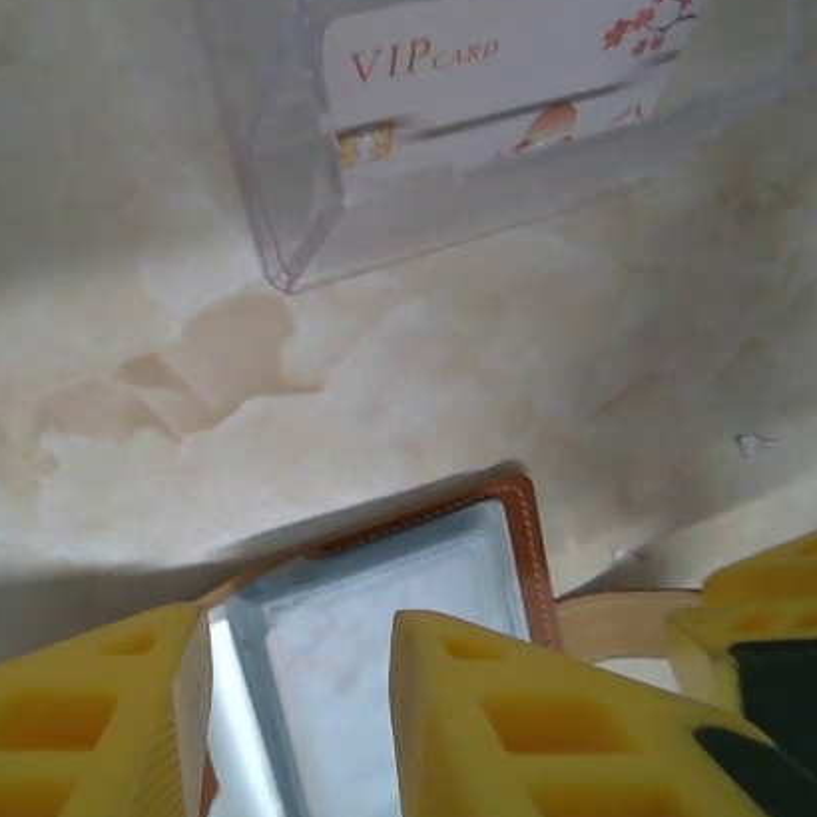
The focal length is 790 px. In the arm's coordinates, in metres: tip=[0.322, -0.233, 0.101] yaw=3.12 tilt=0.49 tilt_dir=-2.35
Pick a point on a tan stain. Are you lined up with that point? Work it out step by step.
Tan stain: at (210, 363)
Spot straight below the gripper: (168, 475)
Offset right in the picture ~ 0.009 m
Offset up in the picture ~ 0.024 m
Picture right, in the arm's axes = (cos(yaw), sin(yaw)) = (cos(3.12), sin(3.12)) = (-1.000, 0.022)
Picture up, in the arm's axes = (-sin(yaw), cos(yaw)) = (-0.022, -1.000)
Move = offset right * picture right + offset up * picture up = 0.009 * (-1.000, 0.022) + 0.024 * (-0.022, -1.000) = (-0.010, -0.024) m
New position = tip + move = (0.322, -0.233) + (-0.010, -0.024) = (0.312, -0.257) m
Length of the move = sqrt((-0.010)**2 + (-0.024)**2) = 0.026 m
Lined up (within 0.02 m)? 0.026 >= 0.02, so no
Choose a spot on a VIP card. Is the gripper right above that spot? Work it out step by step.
VIP card: at (529, 46)
Spot straight below the gripper: (168, 475)
Offset right in the picture ~ 0.061 m
Offset up in the picture ~ 0.087 m
Picture right, in the arm's axes = (cos(yaw), sin(yaw)) = (cos(3.12), sin(3.12)) = (-1.000, 0.022)
Picture up, in the arm's axes = (-sin(yaw), cos(yaw)) = (-0.022, -1.000)
Move = offset right * picture right + offset up * picture up = 0.061 * (-1.000, 0.022) + 0.087 * (-0.022, -1.000) = (-0.063, -0.086) m
New position = tip + move = (0.322, -0.233) + (-0.063, -0.086) = (0.259, -0.319) m
Length of the move = sqrt((-0.063)**2 + (-0.086)**2) = 0.107 m
Lined up (within 0.02 m)? 0.107 >= 0.02, so no
